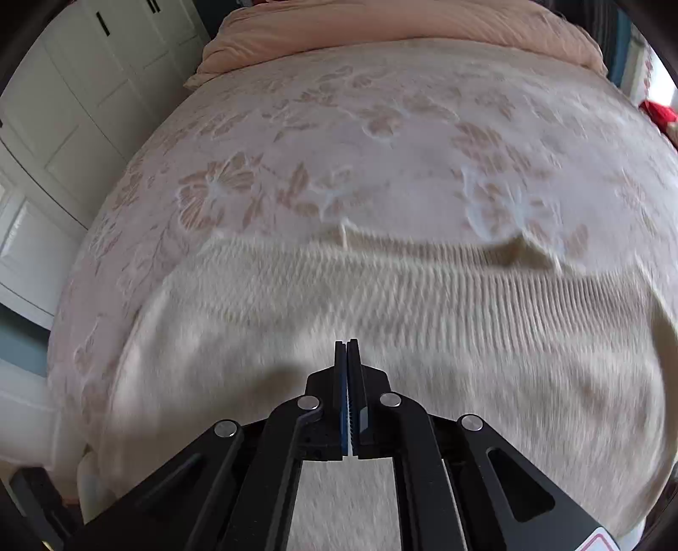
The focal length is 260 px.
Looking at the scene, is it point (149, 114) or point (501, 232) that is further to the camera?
point (149, 114)

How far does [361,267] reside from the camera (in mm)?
185

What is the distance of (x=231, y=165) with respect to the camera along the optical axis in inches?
11.76

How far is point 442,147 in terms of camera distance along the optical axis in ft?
0.792

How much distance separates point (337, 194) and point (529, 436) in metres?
0.251

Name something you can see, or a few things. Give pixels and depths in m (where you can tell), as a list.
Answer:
- sweater [423, 339]: 0.154 m
- peach duvet [403, 30]

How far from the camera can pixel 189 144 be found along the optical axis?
36.7 centimetres

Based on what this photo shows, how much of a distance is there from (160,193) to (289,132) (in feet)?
0.704

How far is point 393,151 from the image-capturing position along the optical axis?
249 millimetres

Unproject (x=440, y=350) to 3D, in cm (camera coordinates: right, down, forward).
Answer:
(6.1, 4.0, 14.8)

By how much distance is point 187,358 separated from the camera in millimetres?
164

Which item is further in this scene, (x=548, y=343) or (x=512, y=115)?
(x=512, y=115)

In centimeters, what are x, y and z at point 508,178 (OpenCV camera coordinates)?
(16.9, -10.8, 20.9)

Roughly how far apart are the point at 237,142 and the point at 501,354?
1.323 ft

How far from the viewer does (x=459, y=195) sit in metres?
0.209

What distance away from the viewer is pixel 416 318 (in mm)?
161

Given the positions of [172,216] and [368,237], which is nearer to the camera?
[368,237]

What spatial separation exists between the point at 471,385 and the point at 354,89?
435mm
